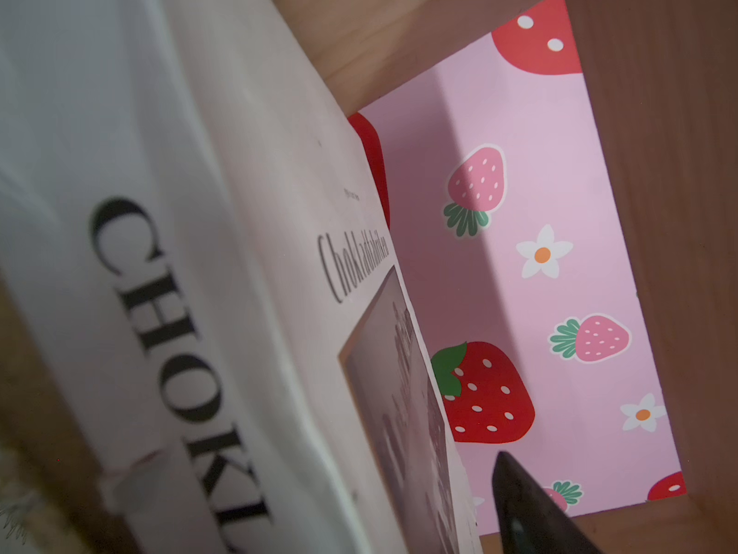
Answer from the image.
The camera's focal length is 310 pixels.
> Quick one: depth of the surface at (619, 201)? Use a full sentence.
From where the picture was taken, the surface at (619, 201) is about 206 millimetres away.
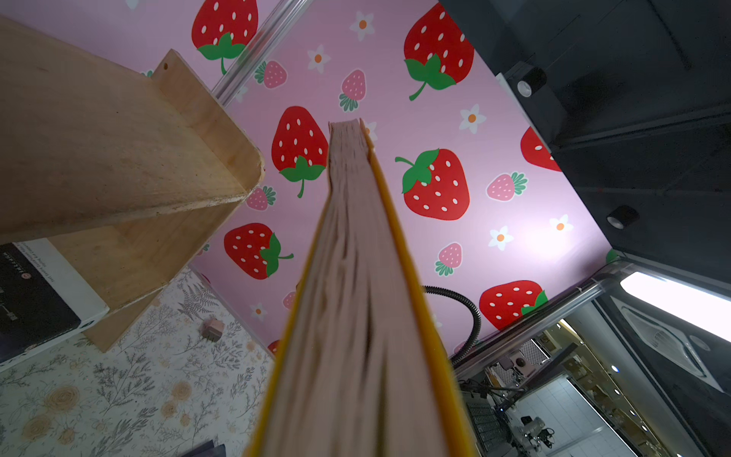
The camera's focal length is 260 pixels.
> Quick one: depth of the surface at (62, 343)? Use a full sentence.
From where the picture was taken, the surface at (62, 343) is about 453 millimetres away.
